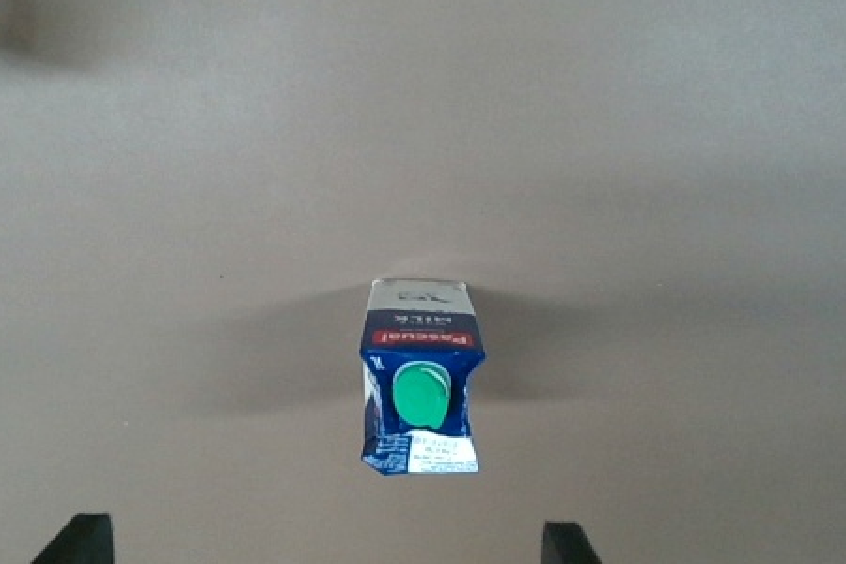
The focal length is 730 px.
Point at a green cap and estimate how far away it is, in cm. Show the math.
Location: (420, 382)
Edge pixels: (422, 361), (422, 425)
Size in pixels = 425 - 361 = 64 px
True size ≈ 3.5 cm
Depth = focal length · true size / size in pixels = 730 · 3.5 / 64 = 39.9 cm
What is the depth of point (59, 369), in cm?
61.6
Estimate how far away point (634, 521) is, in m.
0.634
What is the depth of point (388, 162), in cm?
57.1
